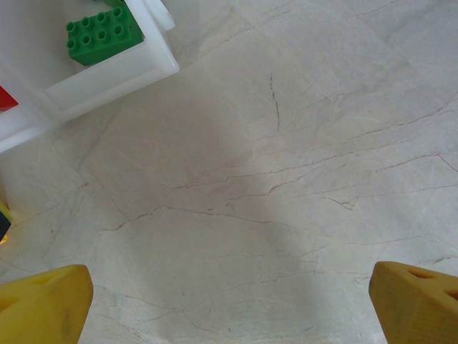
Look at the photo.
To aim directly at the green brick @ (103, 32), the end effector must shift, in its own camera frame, up.
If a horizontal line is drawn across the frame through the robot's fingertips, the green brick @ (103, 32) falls above it.
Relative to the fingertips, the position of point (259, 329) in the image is lower.
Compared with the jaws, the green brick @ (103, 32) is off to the left.
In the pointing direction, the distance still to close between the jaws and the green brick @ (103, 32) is 20 cm.
